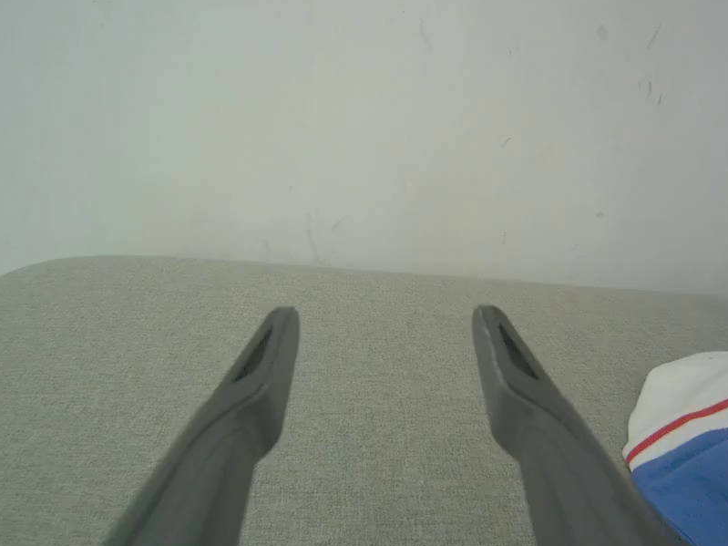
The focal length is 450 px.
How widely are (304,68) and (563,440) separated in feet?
1.692

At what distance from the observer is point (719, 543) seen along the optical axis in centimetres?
18.3

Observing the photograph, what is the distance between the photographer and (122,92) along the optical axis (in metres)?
0.521

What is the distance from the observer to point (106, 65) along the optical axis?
0.506 m

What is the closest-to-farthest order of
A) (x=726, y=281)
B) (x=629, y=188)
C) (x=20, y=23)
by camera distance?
(x=20, y=23) < (x=629, y=188) < (x=726, y=281)

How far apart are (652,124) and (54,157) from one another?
28.83 inches

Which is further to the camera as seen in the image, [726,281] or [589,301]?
[726,281]

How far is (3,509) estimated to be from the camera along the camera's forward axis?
0.219 meters

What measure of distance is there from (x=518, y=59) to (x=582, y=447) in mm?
526

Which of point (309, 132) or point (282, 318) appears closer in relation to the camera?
point (282, 318)

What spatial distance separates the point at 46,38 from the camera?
1.615 ft

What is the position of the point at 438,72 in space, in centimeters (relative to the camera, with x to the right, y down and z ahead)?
(8.5, -23.0, 50.4)

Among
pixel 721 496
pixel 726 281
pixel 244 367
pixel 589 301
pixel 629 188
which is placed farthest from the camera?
pixel 726 281

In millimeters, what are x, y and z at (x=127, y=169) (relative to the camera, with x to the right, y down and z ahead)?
(-287, -125, 566)

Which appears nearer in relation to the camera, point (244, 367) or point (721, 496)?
point (244, 367)

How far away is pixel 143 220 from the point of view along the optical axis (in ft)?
1.964

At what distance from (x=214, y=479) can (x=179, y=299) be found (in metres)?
0.347

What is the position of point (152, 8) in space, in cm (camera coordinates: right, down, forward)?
(-22.3, -27.9, 47.8)

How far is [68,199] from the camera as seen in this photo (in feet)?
1.920

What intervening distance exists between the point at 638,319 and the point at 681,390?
0.165 m

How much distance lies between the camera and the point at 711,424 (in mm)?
220

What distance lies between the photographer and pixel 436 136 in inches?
21.24

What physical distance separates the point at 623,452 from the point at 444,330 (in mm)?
151
